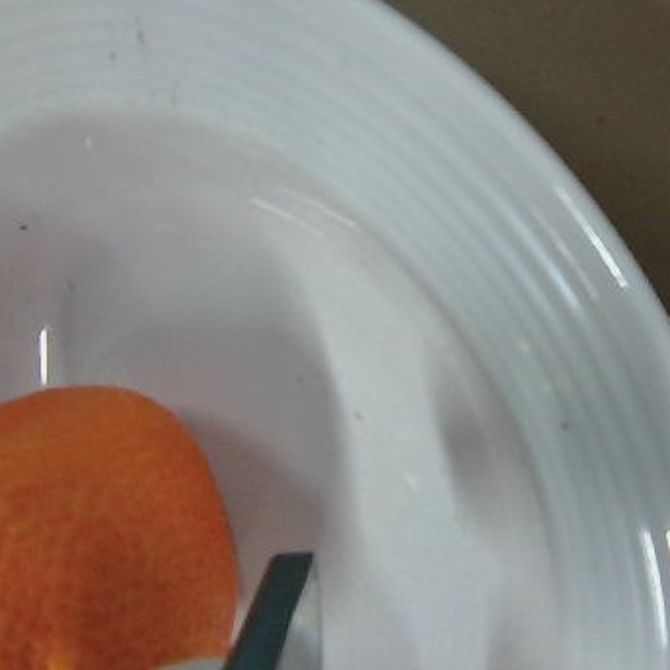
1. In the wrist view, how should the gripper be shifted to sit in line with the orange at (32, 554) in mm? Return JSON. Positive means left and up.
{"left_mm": 78, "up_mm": 14}
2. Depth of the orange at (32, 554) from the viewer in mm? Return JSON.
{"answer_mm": 142}
